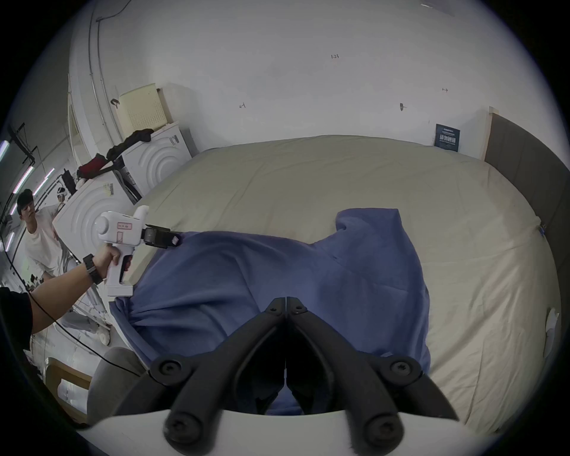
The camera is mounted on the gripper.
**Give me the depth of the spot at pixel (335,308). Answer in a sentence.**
I'd say 0.213 m.

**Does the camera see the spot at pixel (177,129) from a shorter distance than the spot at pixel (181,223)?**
Nope

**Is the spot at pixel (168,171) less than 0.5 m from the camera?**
Nope

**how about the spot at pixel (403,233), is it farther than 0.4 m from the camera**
Nope

